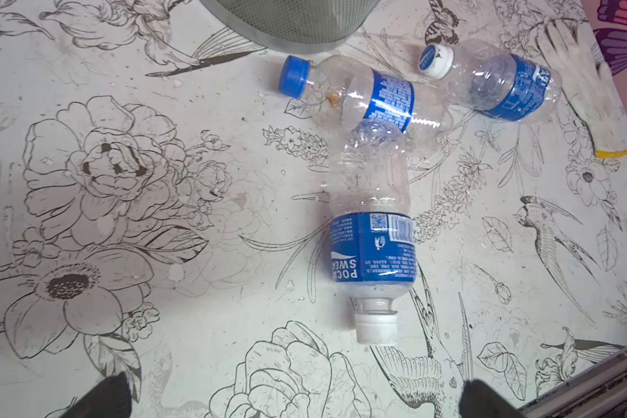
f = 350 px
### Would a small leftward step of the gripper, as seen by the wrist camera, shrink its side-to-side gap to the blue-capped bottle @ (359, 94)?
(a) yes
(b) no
(b)

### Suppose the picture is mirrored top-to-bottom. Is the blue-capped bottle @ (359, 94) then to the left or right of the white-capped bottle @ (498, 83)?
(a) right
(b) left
(b)

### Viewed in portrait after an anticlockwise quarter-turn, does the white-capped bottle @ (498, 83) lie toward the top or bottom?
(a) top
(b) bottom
(a)

